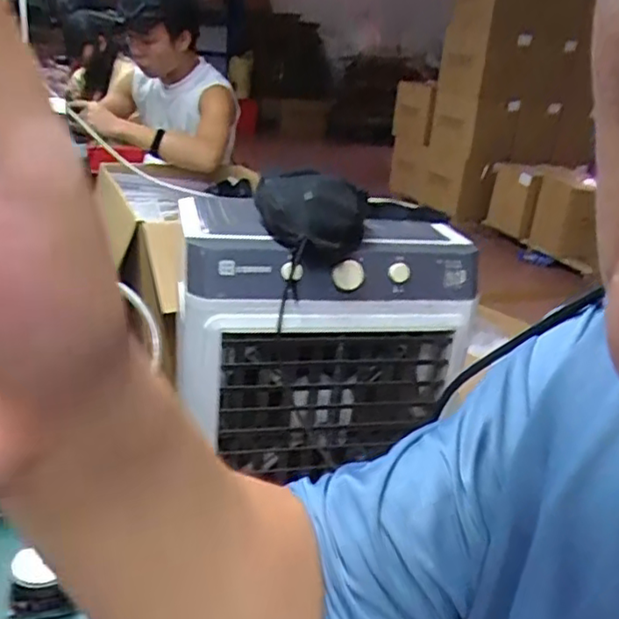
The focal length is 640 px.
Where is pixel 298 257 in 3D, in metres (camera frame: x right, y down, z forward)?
(-0.014, -0.065, 0.792)

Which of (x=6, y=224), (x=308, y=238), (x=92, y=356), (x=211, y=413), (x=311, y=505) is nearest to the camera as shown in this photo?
(x=6, y=224)

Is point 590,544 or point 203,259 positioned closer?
point 590,544

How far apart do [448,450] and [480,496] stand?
0.030m

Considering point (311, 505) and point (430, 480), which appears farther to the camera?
point (311, 505)

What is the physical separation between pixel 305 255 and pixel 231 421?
262 millimetres

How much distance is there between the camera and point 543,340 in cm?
31.3

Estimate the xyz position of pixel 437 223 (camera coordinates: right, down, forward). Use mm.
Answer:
(194, -131, 969)

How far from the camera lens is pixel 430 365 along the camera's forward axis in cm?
91.9

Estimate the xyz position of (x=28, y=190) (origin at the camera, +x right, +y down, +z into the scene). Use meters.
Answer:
(-0.060, -0.025, 0.137)

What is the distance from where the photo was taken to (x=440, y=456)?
311 millimetres

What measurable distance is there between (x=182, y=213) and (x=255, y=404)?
0.326 meters

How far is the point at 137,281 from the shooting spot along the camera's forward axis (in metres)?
1.259

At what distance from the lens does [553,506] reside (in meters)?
0.260

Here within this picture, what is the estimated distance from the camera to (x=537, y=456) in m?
0.274

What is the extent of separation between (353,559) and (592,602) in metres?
0.112

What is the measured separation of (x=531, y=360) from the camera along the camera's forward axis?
12.08 inches

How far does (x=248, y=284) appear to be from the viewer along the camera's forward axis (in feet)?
2.680

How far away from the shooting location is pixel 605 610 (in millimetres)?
235

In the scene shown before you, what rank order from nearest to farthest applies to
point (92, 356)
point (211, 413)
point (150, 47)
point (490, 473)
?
point (92, 356)
point (490, 473)
point (211, 413)
point (150, 47)

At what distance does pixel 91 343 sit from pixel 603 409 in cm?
20.6

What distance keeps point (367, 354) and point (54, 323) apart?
761 millimetres

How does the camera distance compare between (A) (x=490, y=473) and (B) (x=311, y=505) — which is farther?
(B) (x=311, y=505)
